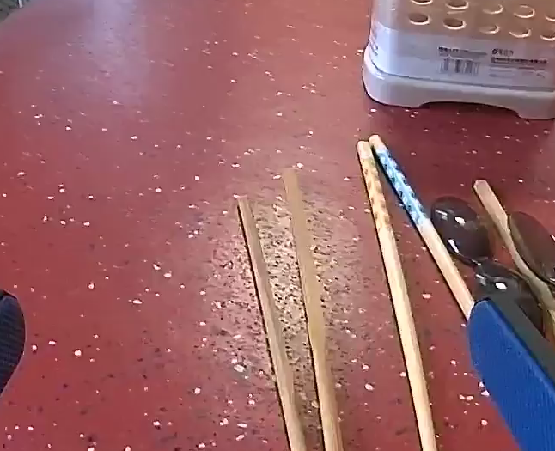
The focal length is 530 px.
What is the distance between the camera and the surface at (9, 344)? Use centimeters. Round it.
Answer: ~10 centimetres.
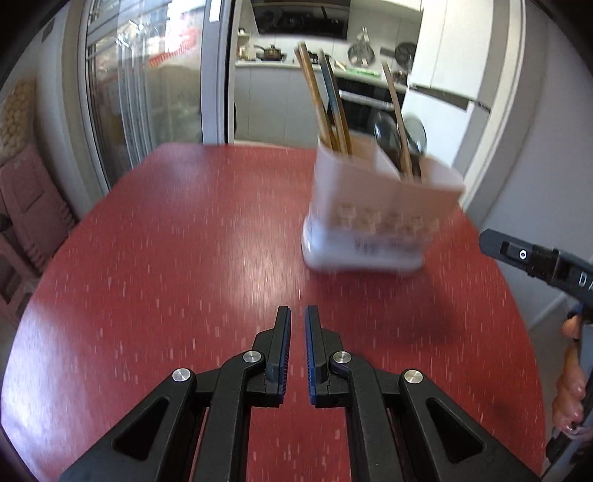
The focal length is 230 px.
What is the distance between the camera and the surface at (246, 214)? Use centimeters. Round it.
Answer: ~32 centimetres.
